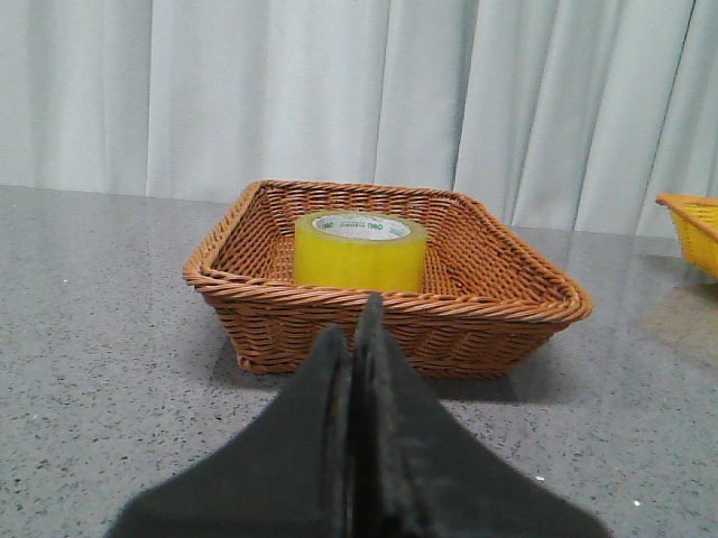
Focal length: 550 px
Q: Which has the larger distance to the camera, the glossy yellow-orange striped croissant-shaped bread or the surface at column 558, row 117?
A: I don't see any glossy yellow-orange striped croissant-shaped bread in this image.
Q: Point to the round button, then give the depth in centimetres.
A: This image doesn't seem to have a round button in it.
